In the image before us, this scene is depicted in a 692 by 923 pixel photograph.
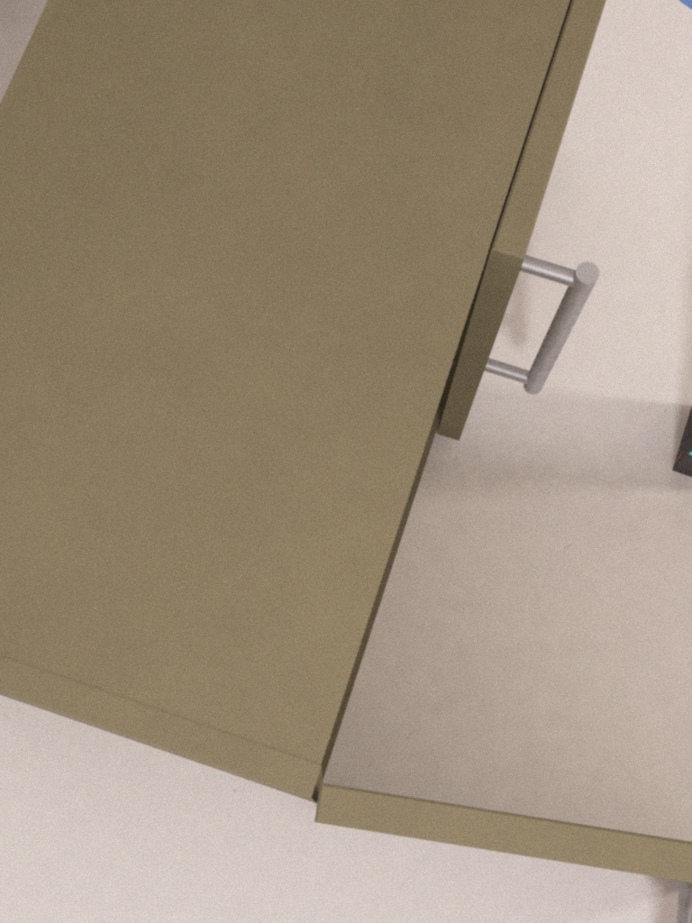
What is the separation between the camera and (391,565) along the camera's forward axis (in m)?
0.732

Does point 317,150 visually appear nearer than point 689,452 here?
Yes

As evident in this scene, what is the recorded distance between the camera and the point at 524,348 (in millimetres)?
782

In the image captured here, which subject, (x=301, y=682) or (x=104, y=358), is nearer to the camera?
(x=301, y=682)

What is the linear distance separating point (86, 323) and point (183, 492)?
8.1cm

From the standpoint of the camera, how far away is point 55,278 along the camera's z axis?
0.506 metres

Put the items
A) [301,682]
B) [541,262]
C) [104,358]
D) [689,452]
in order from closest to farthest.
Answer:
[301,682] < [104,358] < [541,262] < [689,452]

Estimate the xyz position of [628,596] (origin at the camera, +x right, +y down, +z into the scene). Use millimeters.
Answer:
(167, 80, 741)

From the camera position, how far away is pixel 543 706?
2.371 ft

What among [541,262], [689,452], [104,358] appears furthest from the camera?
[689,452]

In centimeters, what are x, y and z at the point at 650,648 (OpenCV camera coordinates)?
(17.8, 10.9, 73.3)

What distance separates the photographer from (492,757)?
0.714m

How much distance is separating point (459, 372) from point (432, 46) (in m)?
0.178

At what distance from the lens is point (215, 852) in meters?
0.698

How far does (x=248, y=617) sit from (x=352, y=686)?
255mm

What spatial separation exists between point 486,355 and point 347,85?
15.6cm

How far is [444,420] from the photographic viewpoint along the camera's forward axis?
735 mm

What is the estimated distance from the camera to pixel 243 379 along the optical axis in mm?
496

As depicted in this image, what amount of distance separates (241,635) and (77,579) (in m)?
0.066

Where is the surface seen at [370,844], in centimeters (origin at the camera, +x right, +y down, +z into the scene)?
(1.4, 21.4, 70.1)

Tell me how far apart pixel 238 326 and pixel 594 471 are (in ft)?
1.081

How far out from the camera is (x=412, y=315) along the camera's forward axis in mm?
504

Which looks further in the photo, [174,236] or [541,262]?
[541,262]
